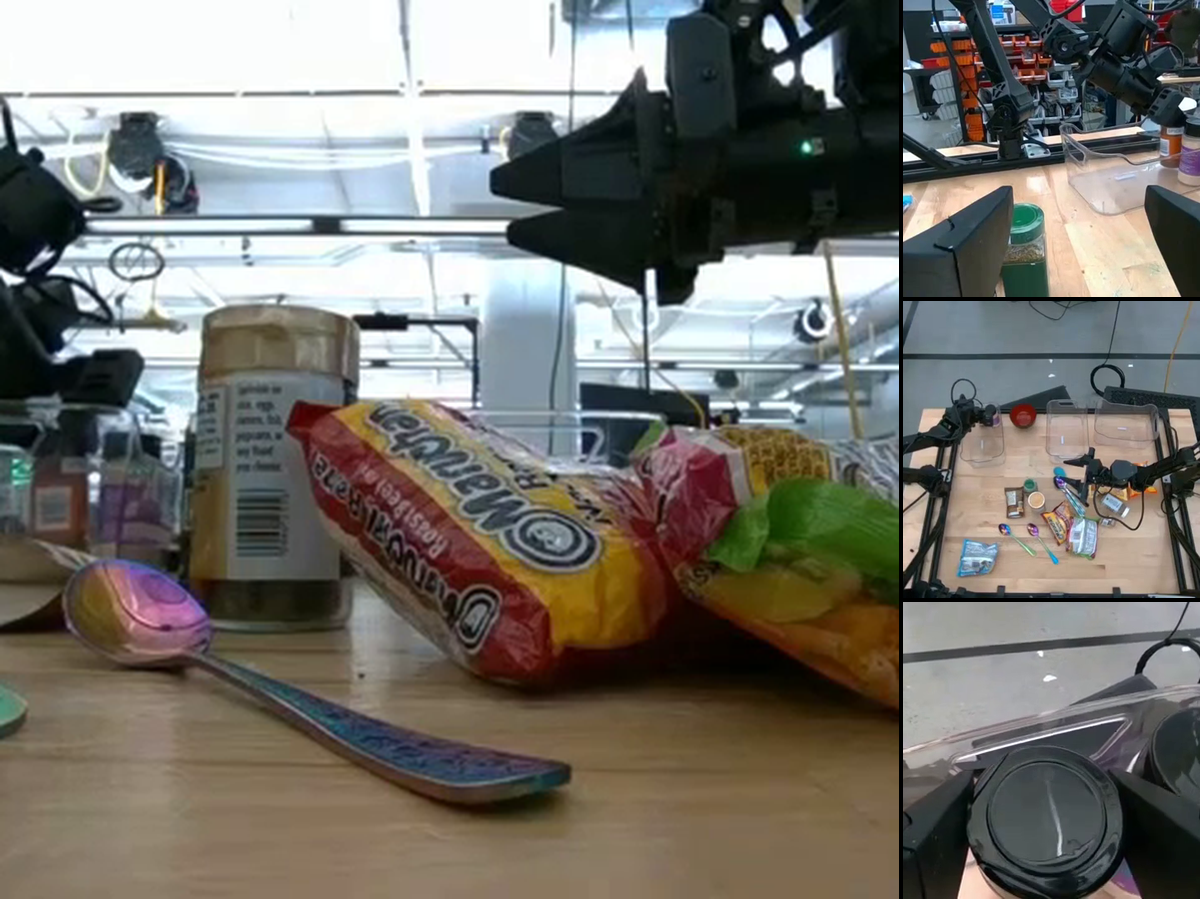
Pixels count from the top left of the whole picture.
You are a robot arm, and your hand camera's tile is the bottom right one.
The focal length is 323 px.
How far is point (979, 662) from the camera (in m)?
1.528
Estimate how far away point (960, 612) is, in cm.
177.2
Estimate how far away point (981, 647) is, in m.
1.587
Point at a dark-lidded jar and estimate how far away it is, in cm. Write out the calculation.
Position in the image: (1048, 816)
Endpoints: (969, 821), (1121, 821)
Size in the image = 1121 - 969 = 152 px
Physical size: about 4.1 cm
Depth = focal length * physical size / size in the image = 323 * 4.1 / 152 = 8.7 cm
